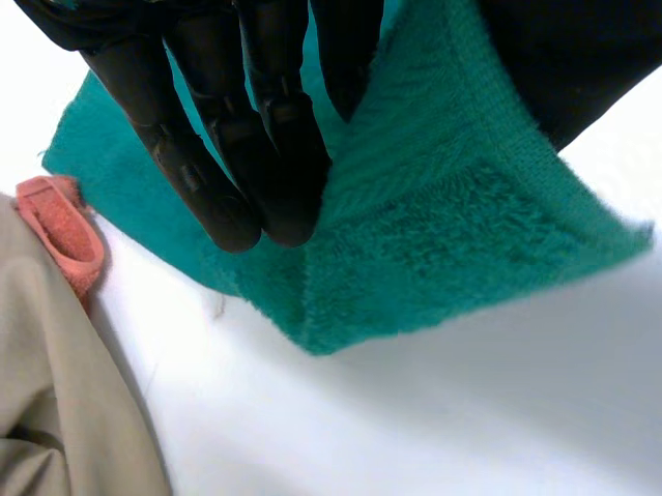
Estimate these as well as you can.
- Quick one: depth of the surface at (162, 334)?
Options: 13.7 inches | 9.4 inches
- 9.4 inches
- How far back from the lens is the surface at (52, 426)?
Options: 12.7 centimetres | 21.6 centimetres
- 21.6 centimetres
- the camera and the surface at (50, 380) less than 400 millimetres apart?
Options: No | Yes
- Yes
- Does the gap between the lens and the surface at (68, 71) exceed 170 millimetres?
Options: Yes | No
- Yes
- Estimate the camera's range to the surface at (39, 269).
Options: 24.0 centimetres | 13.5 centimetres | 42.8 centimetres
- 24.0 centimetres
